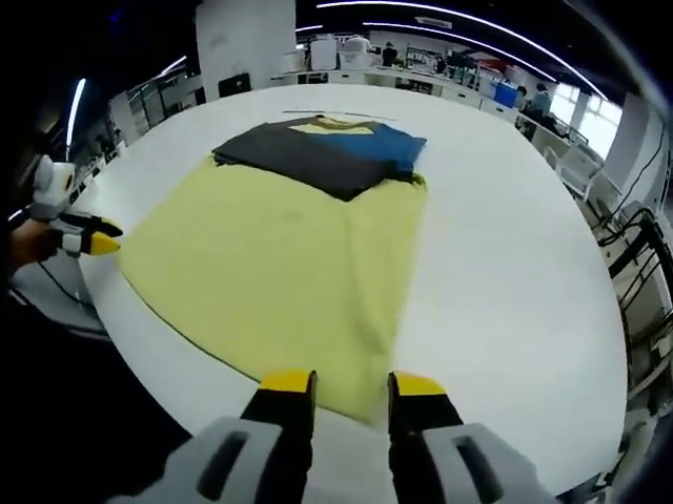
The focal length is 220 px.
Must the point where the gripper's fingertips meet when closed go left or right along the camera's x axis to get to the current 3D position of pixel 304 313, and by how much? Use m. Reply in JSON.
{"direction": "left", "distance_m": 0.040}

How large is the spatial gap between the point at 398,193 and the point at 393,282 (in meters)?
0.110

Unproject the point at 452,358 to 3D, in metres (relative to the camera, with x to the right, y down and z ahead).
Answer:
(0.067, 0.057, 0.122)

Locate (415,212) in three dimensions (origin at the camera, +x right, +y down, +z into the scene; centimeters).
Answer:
(6.6, -5.4, 20.2)

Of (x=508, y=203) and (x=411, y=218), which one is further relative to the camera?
(x=508, y=203)

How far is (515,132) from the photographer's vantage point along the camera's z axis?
0.519m

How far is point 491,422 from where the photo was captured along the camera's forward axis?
92 mm

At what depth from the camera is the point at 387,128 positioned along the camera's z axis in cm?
33.8

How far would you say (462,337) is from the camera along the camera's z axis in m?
0.130

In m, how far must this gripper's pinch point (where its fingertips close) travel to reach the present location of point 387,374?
0.017

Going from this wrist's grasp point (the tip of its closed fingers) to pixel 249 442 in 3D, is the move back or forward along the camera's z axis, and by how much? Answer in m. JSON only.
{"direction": "back", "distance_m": 0.080}

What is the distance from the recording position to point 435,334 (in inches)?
5.21

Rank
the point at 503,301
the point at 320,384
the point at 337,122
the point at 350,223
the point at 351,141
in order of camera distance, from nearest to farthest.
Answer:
the point at 320,384
the point at 503,301
the point at 350,223
the point at 351,141
the point at 337,122

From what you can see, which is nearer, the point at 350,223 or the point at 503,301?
the point at 503,301

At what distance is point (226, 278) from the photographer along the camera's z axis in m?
0.157

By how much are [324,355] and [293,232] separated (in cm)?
10.7

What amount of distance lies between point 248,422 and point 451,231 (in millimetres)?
205

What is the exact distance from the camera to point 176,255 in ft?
0.564

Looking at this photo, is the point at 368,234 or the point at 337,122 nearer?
the point at 368,234

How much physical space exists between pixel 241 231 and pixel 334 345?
0.135m

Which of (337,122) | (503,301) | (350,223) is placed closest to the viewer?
(503,301)

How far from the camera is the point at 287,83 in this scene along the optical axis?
196.2 cm

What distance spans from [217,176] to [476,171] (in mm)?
377

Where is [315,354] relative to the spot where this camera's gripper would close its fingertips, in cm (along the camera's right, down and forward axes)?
(-3.0, -0.3, -0.2)

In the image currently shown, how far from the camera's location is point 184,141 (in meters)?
0.412

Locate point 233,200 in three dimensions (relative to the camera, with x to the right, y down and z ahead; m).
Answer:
(-0.128, -0.077, 0.218)

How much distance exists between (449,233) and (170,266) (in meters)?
0.267
